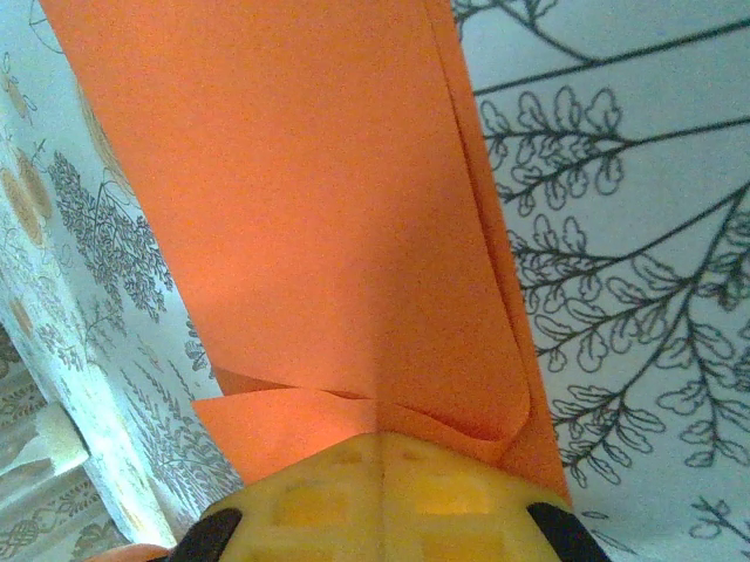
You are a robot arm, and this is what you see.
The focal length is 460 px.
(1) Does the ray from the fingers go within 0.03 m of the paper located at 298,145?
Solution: no
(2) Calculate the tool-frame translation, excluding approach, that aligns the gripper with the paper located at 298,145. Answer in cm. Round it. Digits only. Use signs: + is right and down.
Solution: (-1, -6)
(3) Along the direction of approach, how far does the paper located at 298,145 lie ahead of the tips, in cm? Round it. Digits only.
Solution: 1
